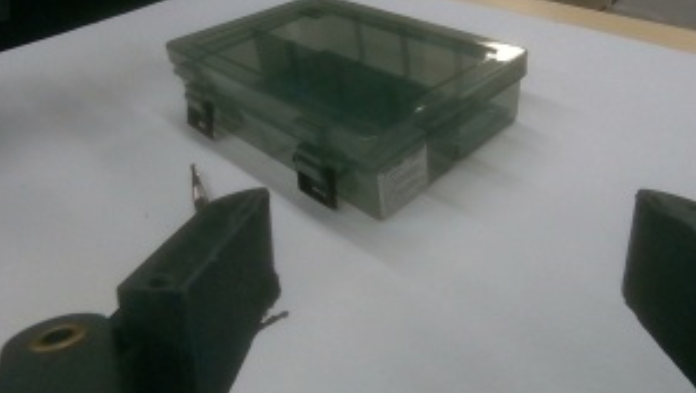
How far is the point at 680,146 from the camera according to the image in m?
0.27

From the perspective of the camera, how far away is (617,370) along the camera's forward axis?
7.13 inches

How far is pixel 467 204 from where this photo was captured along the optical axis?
263 mm

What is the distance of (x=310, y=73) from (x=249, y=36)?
2.67 inches

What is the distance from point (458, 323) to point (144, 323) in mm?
161

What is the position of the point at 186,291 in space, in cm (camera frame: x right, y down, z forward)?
(-2.0, 1.2, 6.8)

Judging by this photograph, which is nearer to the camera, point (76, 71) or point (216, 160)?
point (216, 160)

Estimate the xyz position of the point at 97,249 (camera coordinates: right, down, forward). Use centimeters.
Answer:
(-12.9, 2.7, 28.0)

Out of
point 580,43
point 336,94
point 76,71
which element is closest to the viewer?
point 336,94

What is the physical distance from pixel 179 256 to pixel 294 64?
0.992 ft

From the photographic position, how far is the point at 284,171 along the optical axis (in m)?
0.31

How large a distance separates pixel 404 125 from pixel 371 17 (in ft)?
0.54

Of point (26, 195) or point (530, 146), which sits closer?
point (530, 146)

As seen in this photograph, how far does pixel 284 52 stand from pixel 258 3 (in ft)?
0.74

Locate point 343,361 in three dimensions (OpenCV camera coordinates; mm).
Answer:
(-1, 65, 205)

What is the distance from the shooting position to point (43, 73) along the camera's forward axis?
0.47 m

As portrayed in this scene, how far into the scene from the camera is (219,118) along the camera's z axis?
347mm

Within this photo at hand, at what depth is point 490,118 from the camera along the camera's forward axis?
0.29 meters

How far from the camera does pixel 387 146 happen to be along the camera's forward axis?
9.35 inches

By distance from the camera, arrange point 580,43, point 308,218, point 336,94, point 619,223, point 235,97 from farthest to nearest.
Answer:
point 580,43 → point 336,94 → point 235,97 → point 308,218 → point 619,223

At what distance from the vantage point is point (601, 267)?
21.8 centimetres

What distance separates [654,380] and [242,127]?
0.836 ft

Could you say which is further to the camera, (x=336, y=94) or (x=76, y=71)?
(x=76, y=71)
